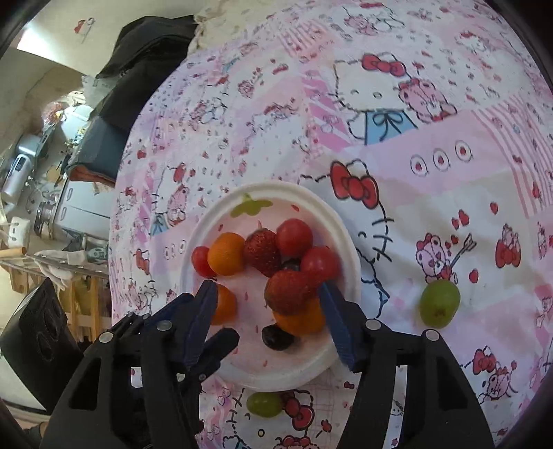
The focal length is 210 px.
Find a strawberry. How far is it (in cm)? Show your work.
Location: (289, 290)
Opposite edges: (265, 287), (314, 298)
Size in the image = sqrt((314 - 265)**2 + (298 - 287)**2) = 50 px
Physical size ~ 3.5 cm
Distance from the camera = focal length * physical size / size in the image = 210 * 3.5 / 50 = 14.7 cm
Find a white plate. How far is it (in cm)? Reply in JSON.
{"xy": [340, 228], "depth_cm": 14.9}
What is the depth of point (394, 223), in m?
0.137
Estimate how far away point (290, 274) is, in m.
0.143
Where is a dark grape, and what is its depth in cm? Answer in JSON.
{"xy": [277, 337], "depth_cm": 16.4}
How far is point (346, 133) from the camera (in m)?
0.165
